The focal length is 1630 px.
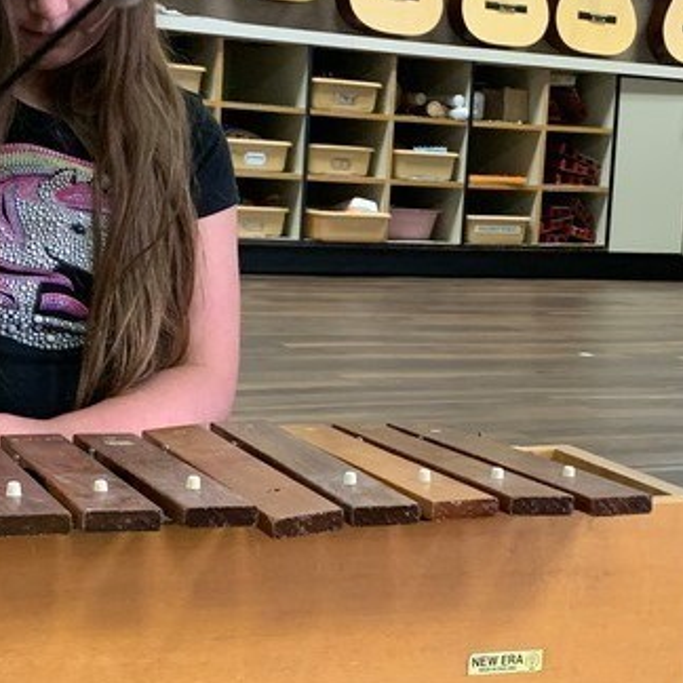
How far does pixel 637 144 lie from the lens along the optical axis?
257 inches

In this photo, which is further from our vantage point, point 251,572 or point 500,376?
point 500,376

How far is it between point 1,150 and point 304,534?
1.97 ft

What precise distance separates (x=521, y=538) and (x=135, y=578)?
0.31 metres

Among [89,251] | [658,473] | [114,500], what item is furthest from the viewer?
[658,473]

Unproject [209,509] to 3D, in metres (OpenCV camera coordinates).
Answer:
(-0.09, 0.12, 1.15)

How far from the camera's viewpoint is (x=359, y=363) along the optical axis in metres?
3.66

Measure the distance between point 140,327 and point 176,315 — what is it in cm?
6

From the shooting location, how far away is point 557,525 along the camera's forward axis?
50.9 inches

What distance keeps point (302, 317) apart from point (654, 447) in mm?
1763

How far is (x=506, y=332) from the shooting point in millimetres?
4472

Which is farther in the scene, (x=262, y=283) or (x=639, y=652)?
(x=262, y=283)

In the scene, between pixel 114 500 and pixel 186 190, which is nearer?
pixel 114 500

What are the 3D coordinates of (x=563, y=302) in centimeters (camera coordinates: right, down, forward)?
(75, -13, 544)

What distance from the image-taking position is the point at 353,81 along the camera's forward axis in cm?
609

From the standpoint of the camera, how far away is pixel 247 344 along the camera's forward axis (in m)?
3.89

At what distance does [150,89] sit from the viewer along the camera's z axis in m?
1.62

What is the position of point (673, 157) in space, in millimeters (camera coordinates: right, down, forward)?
(1361, -757, 6628)

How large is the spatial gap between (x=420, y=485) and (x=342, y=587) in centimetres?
10

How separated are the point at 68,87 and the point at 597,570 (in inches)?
28.8

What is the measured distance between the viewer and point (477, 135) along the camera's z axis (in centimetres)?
666

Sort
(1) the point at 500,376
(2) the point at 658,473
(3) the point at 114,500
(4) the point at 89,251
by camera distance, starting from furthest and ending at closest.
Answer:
(1) the point at 500,376 → (2) the point at 658,473 → (4) the point at 89,251 → (3) the point at 114,500

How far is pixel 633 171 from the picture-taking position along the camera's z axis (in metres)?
6.53
